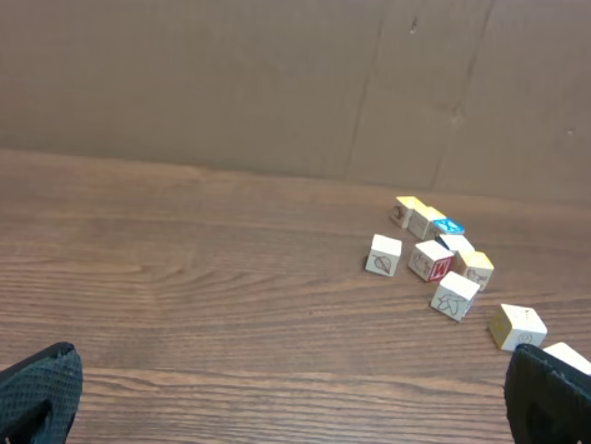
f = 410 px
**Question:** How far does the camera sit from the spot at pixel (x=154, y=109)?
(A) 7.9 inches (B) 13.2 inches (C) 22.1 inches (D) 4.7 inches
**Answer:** (C)

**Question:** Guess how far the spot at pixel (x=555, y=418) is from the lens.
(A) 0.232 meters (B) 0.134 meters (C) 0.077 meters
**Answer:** (C)

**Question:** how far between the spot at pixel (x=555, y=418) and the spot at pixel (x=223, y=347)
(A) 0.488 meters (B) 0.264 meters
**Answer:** (B)

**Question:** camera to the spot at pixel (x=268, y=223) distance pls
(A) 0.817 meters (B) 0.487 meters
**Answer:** (B)

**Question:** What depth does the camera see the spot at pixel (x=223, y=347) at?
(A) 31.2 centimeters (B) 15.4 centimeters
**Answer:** (A)

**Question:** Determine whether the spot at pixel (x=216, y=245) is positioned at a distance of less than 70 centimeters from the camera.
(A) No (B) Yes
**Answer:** (B)

